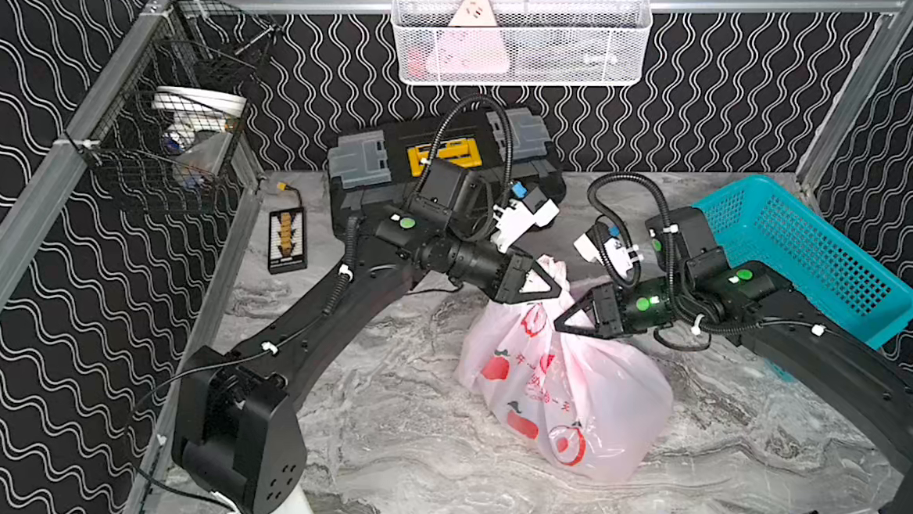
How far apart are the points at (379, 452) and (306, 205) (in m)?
0.534
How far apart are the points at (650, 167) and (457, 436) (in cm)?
70.9
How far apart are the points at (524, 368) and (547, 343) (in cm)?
5.1
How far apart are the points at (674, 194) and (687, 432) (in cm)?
49.9
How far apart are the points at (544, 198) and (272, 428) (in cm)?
40.4
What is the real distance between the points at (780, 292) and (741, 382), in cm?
42.1
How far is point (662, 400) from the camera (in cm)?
82.3
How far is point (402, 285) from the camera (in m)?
0.578
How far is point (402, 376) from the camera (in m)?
0.946
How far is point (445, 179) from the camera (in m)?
0.652
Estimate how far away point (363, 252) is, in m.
0.566
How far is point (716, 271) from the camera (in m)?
0.651
